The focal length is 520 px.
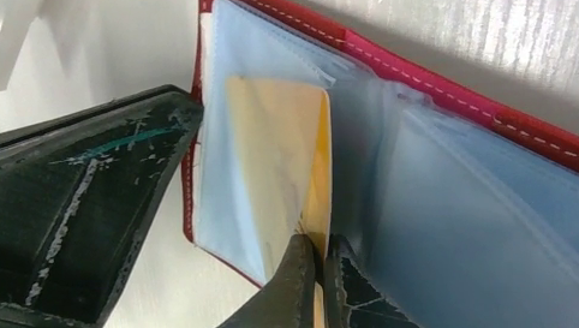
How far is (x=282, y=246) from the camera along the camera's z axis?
0.517ft

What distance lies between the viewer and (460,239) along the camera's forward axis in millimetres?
117

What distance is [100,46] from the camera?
21.6cm

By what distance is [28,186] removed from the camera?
0.156m

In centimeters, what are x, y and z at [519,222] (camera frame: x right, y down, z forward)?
(4.9, 1.3, 10.7)

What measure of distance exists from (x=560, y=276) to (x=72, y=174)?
13.6cm

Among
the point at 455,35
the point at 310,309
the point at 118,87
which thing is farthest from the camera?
the point at 118,87

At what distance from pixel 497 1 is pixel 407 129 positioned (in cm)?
3.3

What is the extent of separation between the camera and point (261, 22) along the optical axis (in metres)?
0.148

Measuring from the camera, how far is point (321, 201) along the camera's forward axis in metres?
0.132

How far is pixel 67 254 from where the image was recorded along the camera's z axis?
16.4 centimetres

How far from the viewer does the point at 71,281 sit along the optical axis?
166 mm

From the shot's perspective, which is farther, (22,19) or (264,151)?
(22,19)

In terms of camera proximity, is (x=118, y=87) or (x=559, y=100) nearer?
(x=559, y=100)

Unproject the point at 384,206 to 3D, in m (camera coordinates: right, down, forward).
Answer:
(0.024, 0.011, 0.129)

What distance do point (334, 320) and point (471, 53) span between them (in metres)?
0.068

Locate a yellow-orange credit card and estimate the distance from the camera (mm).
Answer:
(284, 153), 148 mm
